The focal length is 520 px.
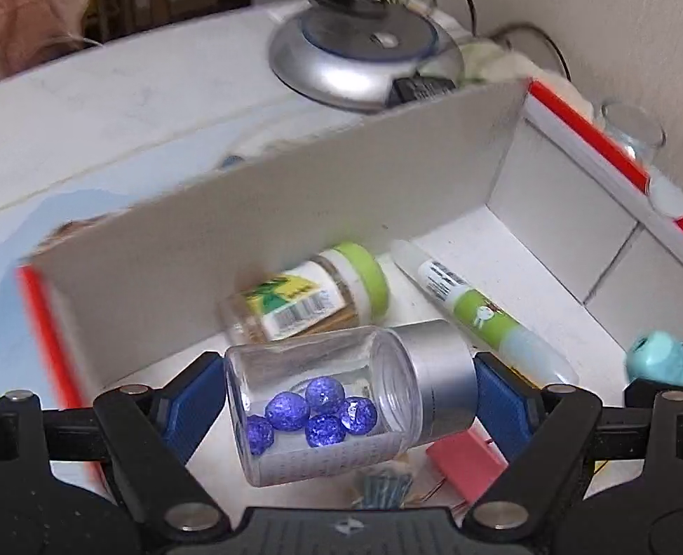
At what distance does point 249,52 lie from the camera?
0.45 metres

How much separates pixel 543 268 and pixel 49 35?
947 millimetres

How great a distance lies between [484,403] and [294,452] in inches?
2.04

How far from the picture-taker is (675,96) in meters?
0.41

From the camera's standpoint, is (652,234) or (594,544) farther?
(652,234)

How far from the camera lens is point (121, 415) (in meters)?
0.09

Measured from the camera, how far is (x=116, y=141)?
1.187 ft

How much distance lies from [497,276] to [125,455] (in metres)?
0.28

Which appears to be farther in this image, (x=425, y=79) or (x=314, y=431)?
(x=425, y=79)

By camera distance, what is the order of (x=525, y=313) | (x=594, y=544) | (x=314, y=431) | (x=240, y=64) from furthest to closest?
(x=240, y=64), (x=525, y=313), (x=314, y=431), (x=594, y=544)

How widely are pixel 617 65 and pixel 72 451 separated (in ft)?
1.81

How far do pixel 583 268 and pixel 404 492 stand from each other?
0.17 m

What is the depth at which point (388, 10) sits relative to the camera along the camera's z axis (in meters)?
0.45

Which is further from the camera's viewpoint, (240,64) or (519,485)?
(240,64)

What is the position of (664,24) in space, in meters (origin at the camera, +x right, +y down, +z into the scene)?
(0.306, -0.232, 0.385)

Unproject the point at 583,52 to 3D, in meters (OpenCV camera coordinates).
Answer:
(0.256, -0.233, 0.477)

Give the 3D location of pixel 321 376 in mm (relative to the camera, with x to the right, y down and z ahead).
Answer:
(-5, 27, 142)

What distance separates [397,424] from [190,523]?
0.287ft

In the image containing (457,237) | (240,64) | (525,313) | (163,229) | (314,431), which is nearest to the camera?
(314,431)

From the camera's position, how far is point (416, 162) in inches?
10.61

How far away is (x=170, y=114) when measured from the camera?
0.38 m

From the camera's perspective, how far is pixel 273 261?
260 millimetres

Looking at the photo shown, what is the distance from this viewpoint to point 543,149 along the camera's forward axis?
0.934ft
